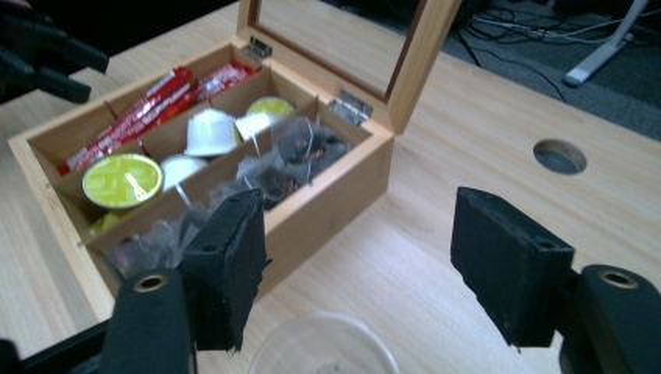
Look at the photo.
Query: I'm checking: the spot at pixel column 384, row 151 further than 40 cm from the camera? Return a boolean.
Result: false
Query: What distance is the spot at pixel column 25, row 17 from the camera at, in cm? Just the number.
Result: 34
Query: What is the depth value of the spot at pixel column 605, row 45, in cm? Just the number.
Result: 147
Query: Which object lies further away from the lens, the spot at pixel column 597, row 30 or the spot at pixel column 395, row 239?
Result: spot at pixel column 597, row 30
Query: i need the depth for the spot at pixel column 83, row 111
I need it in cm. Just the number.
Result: 30
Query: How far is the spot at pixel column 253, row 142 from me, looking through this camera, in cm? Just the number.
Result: 27
